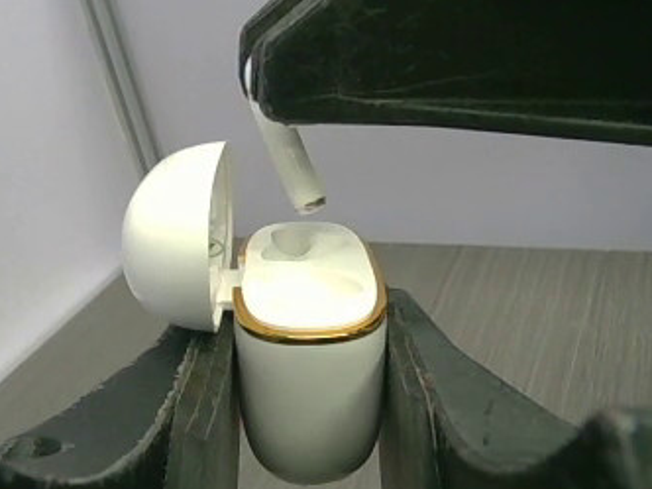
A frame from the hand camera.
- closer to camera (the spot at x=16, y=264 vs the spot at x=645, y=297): The spot at x=645, y=297.
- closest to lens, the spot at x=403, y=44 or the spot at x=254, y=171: The spot at x=403, y=44.
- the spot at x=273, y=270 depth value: 12.1 centimetres.
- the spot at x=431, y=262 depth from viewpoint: 82.2 centimetres.
